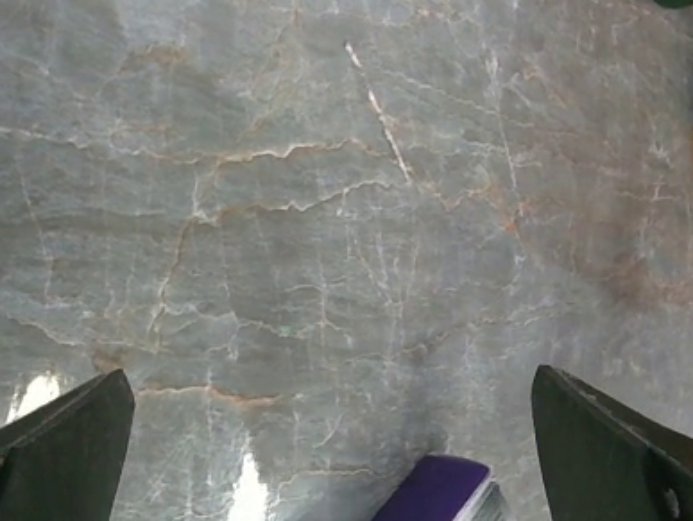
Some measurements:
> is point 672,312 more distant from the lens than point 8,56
yes
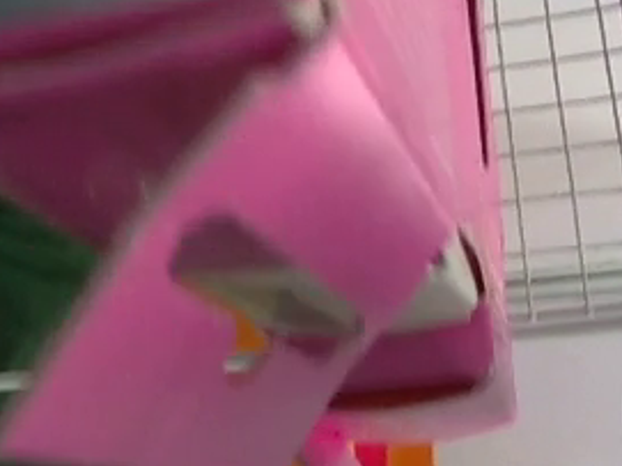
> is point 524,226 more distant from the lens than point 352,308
yes
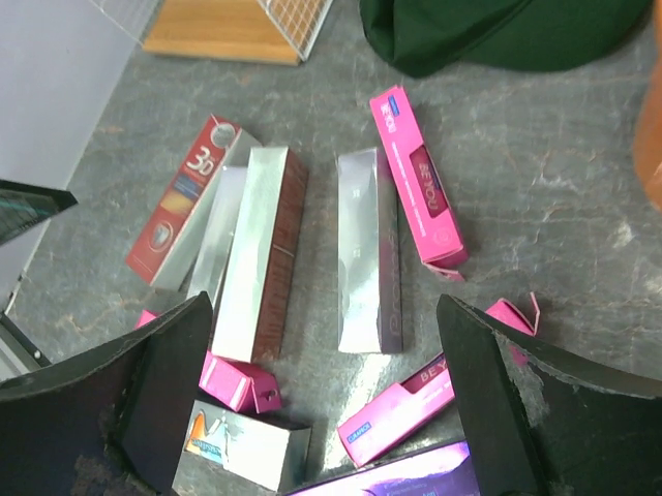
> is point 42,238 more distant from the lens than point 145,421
yes
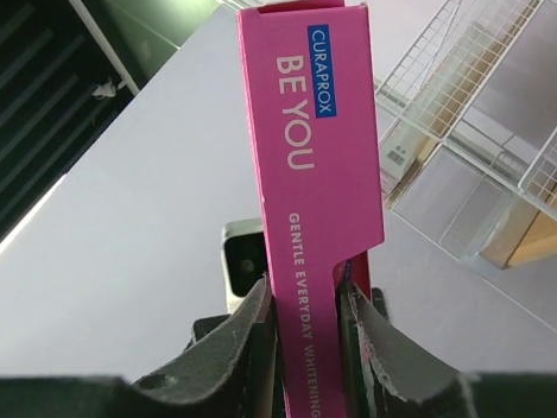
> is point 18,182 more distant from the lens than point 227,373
yes
